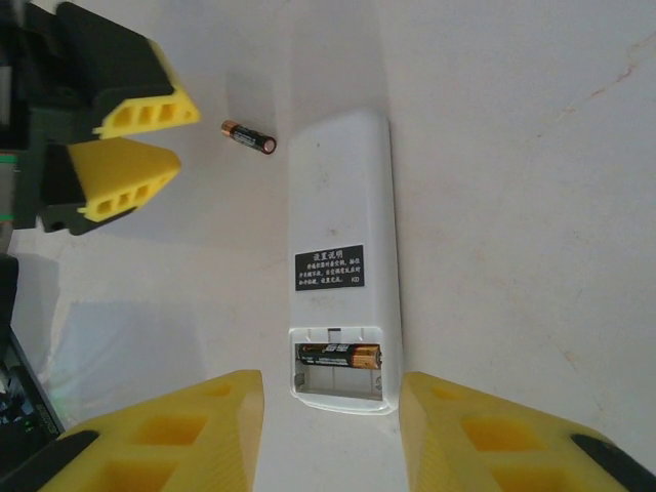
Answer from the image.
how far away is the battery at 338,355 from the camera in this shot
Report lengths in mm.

169

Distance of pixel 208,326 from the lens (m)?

0.248

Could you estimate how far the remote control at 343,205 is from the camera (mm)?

175

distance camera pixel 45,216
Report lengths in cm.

18.1

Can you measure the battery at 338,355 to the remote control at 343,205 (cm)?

6.4

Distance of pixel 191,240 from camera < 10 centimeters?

nope

